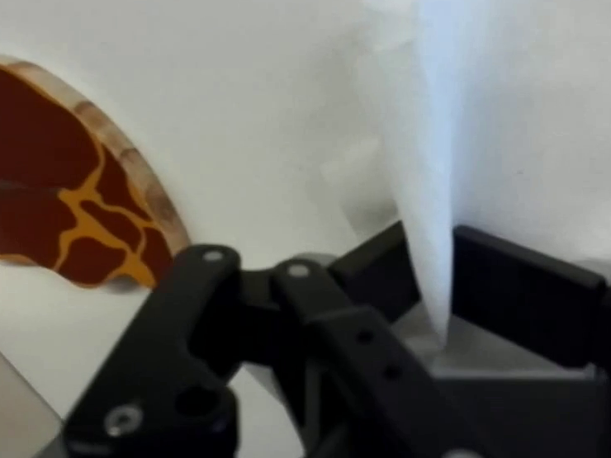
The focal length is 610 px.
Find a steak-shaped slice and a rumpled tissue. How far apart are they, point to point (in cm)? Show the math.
Steak-shaped slice: pixel (24, 160), depth: about 17.8 cm
Rumpled tissue: pixel (602, 86), depth: about 13.4 cm
Difference across the image: about 14.9 cm
Depth difference = 17.8 - 13.4 = 4.4 cm
Distance = sqrt(difference across the image^2 + depth difference^2) = sqrt(14.9^2 + 4.4^2) = 15.5 cm
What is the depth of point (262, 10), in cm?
15.6
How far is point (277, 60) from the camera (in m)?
0.158
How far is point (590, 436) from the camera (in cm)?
8.1
